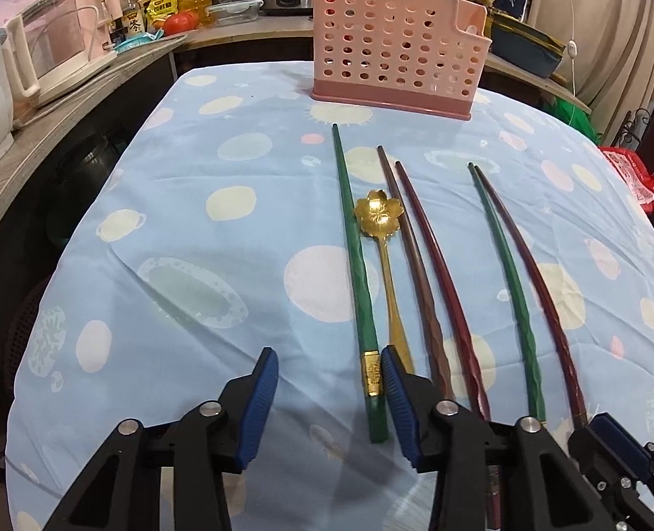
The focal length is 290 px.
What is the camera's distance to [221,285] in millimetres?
146

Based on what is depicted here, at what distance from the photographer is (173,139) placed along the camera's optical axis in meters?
0.238

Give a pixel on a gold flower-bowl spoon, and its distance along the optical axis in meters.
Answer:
(377, 213), 0.164 meters

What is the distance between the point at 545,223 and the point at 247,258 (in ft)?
0.739

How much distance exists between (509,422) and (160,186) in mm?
276

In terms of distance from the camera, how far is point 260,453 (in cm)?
10.0

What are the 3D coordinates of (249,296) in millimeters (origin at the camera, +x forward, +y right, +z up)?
(143, -39, -16)

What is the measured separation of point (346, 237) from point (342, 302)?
43mm

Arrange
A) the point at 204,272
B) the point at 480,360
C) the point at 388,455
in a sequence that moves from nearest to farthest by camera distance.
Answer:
the point at 388,455
the point at 480,360
the point at 204,272

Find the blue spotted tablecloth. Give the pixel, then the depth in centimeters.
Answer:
(186,236), 16.5 centimeters

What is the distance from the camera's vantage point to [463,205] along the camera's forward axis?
0.620ft

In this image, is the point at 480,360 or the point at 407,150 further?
the point at 407,150

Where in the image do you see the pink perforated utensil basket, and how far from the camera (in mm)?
(398, 52), 228 mm

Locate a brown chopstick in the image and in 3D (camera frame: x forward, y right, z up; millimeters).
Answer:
[419,274], at (152, 50, -4)

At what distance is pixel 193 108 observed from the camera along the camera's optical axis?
0.279 metres

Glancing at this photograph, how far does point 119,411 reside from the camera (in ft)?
0.334

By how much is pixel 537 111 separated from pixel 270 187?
50.4cm

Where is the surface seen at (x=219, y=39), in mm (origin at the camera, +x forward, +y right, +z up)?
(447, -228, 486)

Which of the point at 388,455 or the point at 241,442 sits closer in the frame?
the point at 241,442

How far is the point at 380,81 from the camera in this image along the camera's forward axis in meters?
0.259

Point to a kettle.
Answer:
[59,52]

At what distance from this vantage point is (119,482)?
0.040 metres
